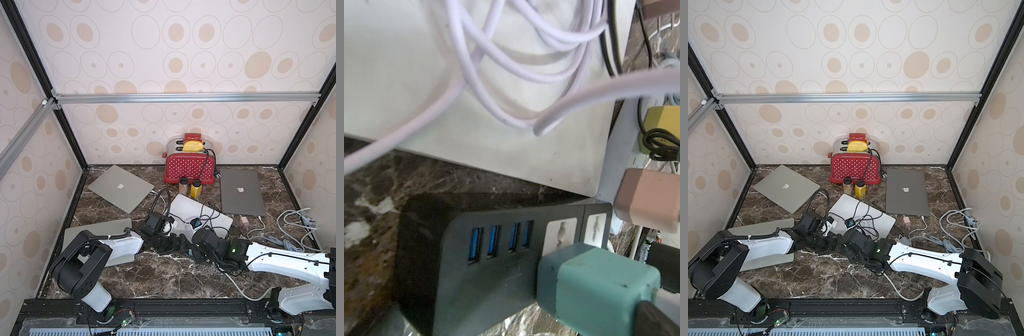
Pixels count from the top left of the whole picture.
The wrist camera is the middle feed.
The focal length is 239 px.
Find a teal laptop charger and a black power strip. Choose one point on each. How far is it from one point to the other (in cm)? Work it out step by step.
Teal laptop charger: pixel (596, 298), depth ≈ 9.8 cm
Black power strip: pixel (471, 280), depth ≈ 8.9 cm
Gap across the image ≈ 5.1 cm
Depth gap = 9.8 - 8.9 = 0.9 cm
Total distance = √(gap across the image² + depth gap²) = √(5.1² + 0.9²) = 5.2 cm
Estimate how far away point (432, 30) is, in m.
0.08
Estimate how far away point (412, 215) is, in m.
0.09
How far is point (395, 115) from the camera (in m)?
0.07
